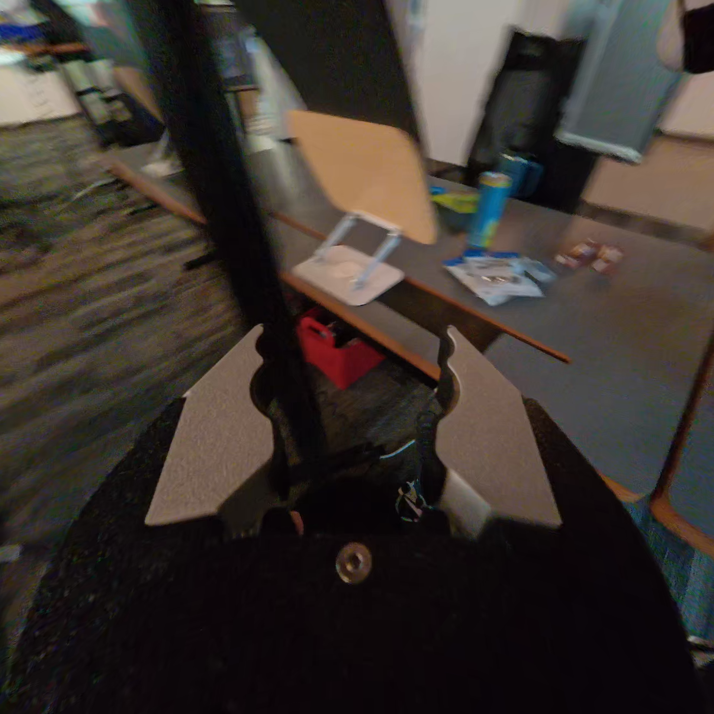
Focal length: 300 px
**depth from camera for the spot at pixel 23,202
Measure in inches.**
Roughly 115.0 in

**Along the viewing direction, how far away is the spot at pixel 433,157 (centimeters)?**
Roughly 347.0 cm

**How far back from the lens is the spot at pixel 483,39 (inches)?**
Roughly 101.5 in

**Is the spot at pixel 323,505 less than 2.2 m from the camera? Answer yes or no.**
Yes

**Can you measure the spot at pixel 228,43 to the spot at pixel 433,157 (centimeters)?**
Roughly 254.6 cm

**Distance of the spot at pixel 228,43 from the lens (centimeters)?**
Roughly 156.8 cm

